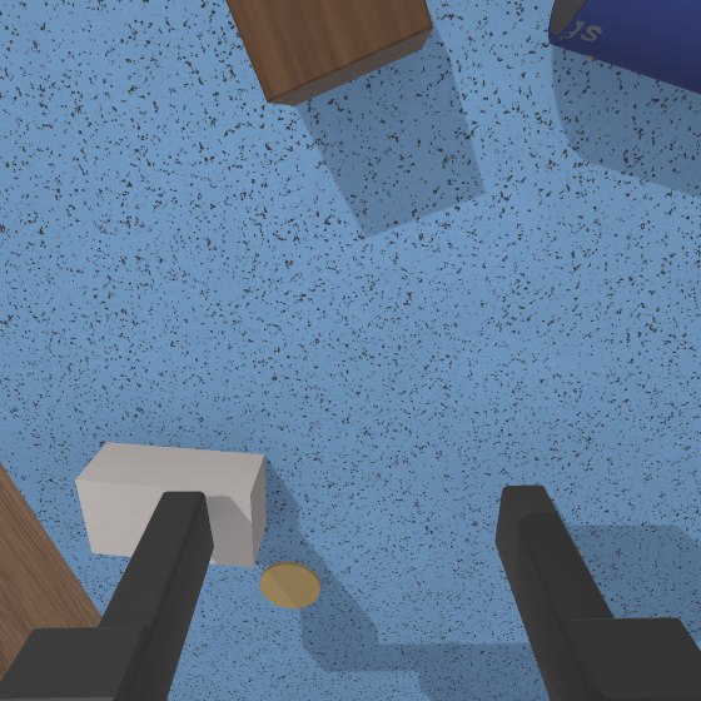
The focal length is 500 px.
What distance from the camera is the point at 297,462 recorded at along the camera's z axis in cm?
16.8

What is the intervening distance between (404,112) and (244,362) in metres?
0.083

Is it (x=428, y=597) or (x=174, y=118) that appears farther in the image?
(x=428, y=597)

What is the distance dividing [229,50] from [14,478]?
6.33 inches

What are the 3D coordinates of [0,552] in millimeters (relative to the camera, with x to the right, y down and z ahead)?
(-1094, 632, 1566)

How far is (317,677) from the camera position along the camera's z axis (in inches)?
8.54

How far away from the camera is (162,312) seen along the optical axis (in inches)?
5.83

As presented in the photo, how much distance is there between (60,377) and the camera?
0.525ft

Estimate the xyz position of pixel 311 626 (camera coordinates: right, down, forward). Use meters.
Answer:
(-0.016, 0.112, 0.203)

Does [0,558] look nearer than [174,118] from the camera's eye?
No

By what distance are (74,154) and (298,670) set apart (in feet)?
0.699

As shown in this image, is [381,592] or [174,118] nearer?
[174,118]

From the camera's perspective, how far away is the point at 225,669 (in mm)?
218

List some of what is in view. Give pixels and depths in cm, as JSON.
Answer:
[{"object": "block", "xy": [155, 470], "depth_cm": 15.8}, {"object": "coin", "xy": [289, 585], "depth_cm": 19.1}]

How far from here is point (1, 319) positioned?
153 mm

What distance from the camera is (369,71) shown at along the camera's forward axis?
0.117m

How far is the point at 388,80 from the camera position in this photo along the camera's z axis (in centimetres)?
11.9

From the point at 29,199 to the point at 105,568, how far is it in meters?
0.140
